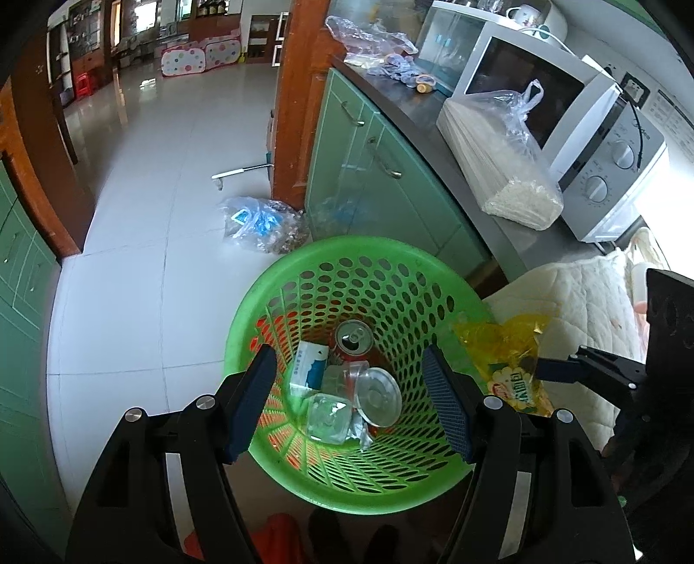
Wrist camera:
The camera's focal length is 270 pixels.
Question: Tell me the distance from the viewpoint to the spot at pixel (230, 400).
A. 1 inch
B. 2 inches
C. 3 inches
Answer: C.

Question: Say which is more distant from the camera: the spot at pixel (221, 345) or the spot at pixel (346, 81).
A. the spot at pixel (221, 345)
B. the spot at pixel (346, 81)
Answer: A.

Question: Along the optical axis, what's the offset from the spot at pixel (187, 366) to the spot at pixel (142, 195)?
A. 22 inches
B. 12 inches
Answer: B.

Question: Checking: how far is the spot at pixel (420, 56) from my camera right now?
A. 69 inches
B. 40 inches
C. 24 inches
Answer: C.

Question: i need the depth for the spot at pixel (371, 383)
A. 24 inches
B. 13 inches
Answer: B.

